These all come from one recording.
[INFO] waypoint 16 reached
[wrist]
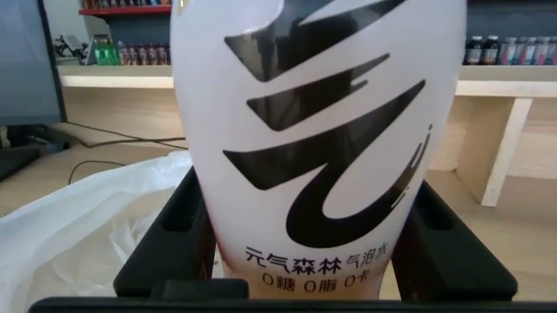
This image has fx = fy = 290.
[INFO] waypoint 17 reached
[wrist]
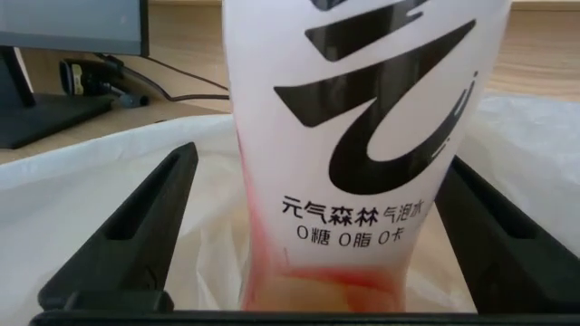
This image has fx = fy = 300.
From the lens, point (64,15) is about 13 in away.
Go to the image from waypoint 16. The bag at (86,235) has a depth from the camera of 13 in.
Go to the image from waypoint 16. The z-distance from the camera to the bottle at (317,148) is 2 in.
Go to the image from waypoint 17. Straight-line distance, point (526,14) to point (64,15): 18 in.
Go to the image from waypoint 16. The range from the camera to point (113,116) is 25 in.
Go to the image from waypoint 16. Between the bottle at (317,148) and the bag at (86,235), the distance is 15 in.
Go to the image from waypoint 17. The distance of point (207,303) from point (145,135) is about 4 in.
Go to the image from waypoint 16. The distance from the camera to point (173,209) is 4 in.
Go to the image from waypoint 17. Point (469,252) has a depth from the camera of 4 in.
